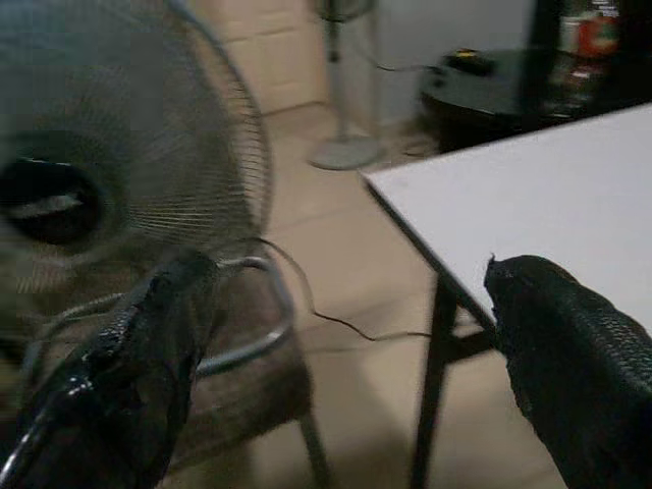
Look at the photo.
Under 30 mm from the camera, point (559, 389)?
Answer:
no
How far from the camera would you say point (196, 326) is (mm)? Tell me briefly.
Answer:
Approximately 84 mm.
Distance between point (198, 272) and point (559, 389) please
(Unit: mm) Tell me briefly.
Answer:
Straight line: 73 mm.
Which is closer to the camera if you compare point (198, 272) and point (585, 382)? Answer in a sentence.
Answer:
That's point (585, 382).
